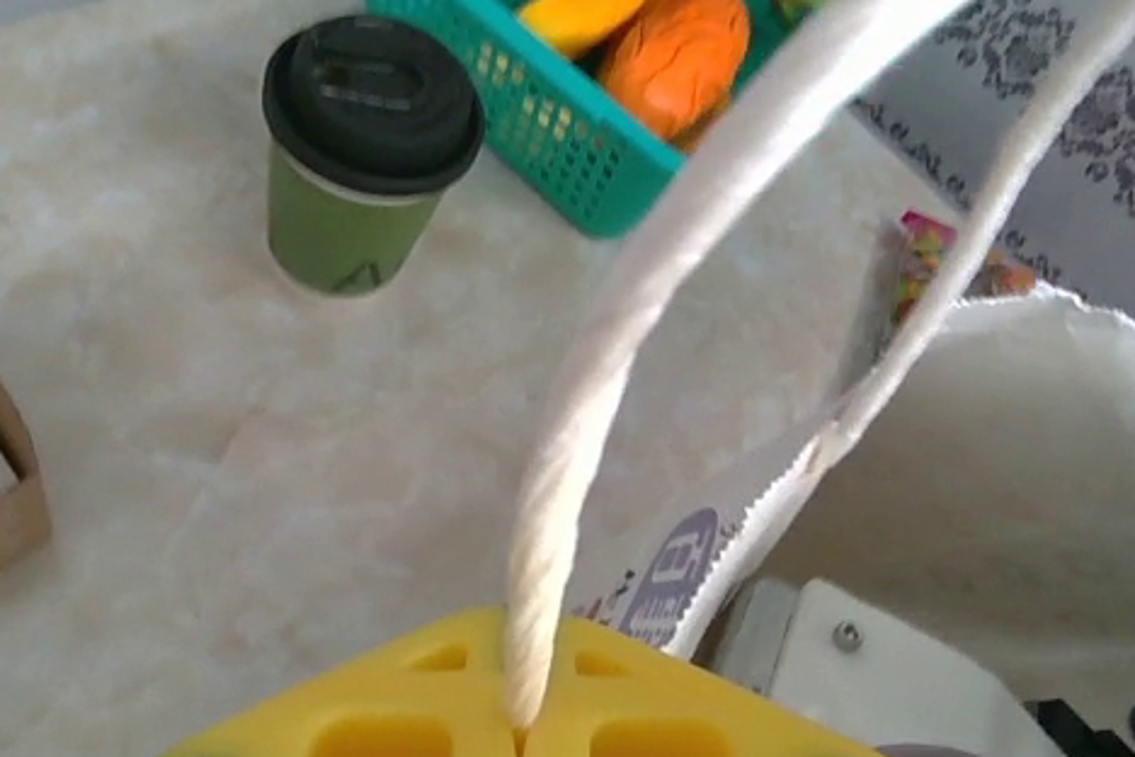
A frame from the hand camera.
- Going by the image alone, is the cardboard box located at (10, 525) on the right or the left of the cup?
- left
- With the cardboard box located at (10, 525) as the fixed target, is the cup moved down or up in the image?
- down
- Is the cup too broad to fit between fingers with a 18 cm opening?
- no
